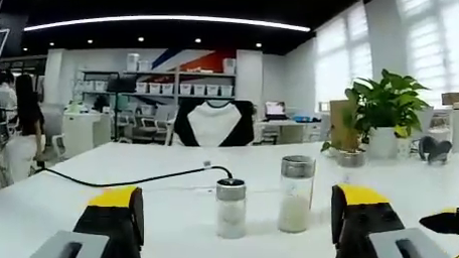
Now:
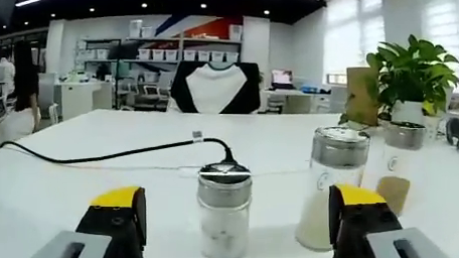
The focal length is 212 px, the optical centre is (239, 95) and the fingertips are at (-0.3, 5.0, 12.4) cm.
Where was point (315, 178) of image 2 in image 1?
[285, 187]
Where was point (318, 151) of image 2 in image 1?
[286, 170]
